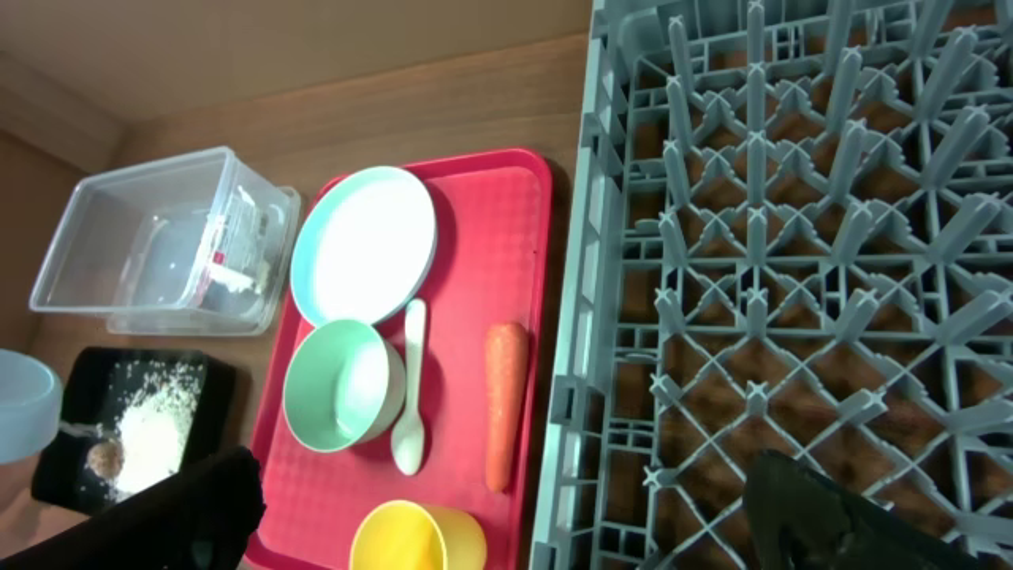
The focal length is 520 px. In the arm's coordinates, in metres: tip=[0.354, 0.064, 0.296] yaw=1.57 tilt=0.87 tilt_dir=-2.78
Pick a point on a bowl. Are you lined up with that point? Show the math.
Bowl: pixel (345, 366)
Going straight down, the gripper lands at: (669, 479)
Error right in the image ~ -0.296 m
Error up in the image ~ 0.102 m
Image right, in the arm's axes = (cos(yaw), sin(yaw)) = (cos(1.57), sin(1.57)) = (0.001, 1.000)
Image up, in the arm's axes = (-sin(yaw), cos(yaw)) = (-1.000, 0.001)
Move = error right * image right + error up * image up = -0.296 * (0.001, 1.000) + 0.102 * (-1.000, 0.001) = (-0.102, -0.296) m
Target = tip + move = (0.354, 0.064) + (-0.102, -0.296) = (0.252, -0.232) m
Distance to move = sqrt((-0.102)**2 + (-0.296)**2) = 0.313 m
Lined up (within 0.02 m)? 0.313 >= 0.02, so no
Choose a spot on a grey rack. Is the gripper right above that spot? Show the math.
Grey rack: pixel (785, 314)
Going straight down, the gripper lands at: (669, 479)
Error right in the image ~ 0.087 m
Error up in the image ~ 0.107 m
Image right, in the arm's axes = (cos(yaw), sin(yaw)) = (cos(1.57), sin(1.57)) = (0.001, 1.000)
Image up, in the arm's axes = (-sin(yaw), cos(yaw)) = (-1.000, 0.001)
Move = error right * image right + error up * image up = 0.087 * (0.001, 1.000) + 0.107 * (-1.000, 0.001) = (-0.107, 0.087) m
Target = tip + move = (0.354, 0.064) + (-0.107, 0.087) = (0.247, 0.151) m
Distance to move = sqrt((-0.107)**2 + 0.087**2) = 0.138 m
Lined up (within 0.02 m)? 0.138 >= 0.02, so no
